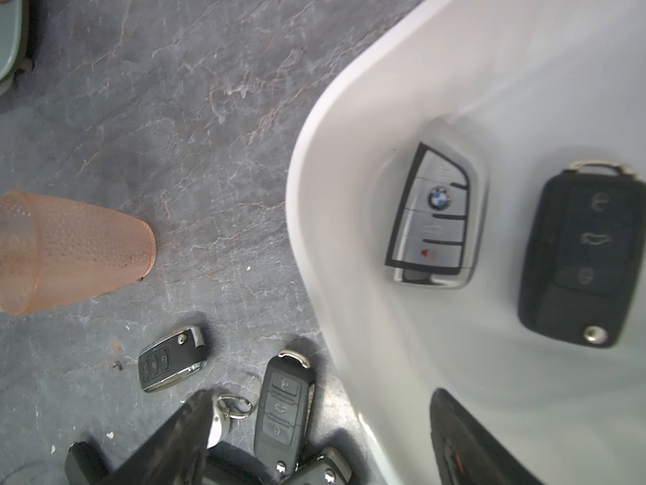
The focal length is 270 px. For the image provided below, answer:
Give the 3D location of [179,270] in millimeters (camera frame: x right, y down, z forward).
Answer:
(-118, 21, 223)

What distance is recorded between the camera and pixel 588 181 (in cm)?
10.8

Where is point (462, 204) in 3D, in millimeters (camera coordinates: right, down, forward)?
(63, -16, 124)

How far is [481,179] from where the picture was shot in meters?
0.122

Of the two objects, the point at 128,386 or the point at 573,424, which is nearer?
the point at 573,424

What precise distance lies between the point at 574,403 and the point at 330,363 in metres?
0.117

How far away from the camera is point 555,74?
4.73 inches

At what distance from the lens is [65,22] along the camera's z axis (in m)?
0.290

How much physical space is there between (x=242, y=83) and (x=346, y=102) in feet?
0.416

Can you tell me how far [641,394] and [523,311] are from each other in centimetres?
5.2

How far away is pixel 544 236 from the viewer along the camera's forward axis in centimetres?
11.3

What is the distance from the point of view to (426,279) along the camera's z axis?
133mm

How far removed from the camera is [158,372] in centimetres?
20.4

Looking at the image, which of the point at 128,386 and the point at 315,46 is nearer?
the point at 315,46

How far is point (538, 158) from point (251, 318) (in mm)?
186

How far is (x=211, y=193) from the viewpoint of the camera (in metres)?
0.208

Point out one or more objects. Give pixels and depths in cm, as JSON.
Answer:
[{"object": "black car key", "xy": [584, 252], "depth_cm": 10.8}, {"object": "silver car key", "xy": [435, 218], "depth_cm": 12.9}]

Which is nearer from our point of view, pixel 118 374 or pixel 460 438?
pixel 460 438
